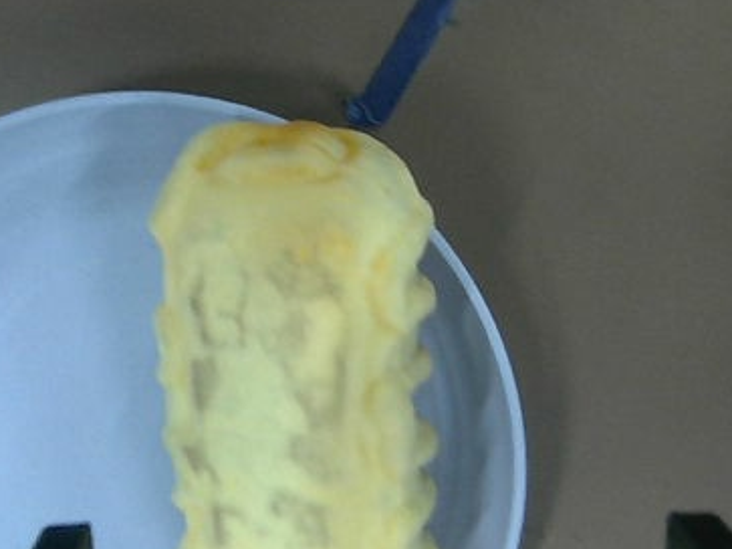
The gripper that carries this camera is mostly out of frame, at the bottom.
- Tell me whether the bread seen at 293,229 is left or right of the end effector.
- Going by the photo, left.
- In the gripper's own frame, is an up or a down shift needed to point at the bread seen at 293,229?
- It's up.
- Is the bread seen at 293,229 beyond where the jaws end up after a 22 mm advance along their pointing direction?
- Yes
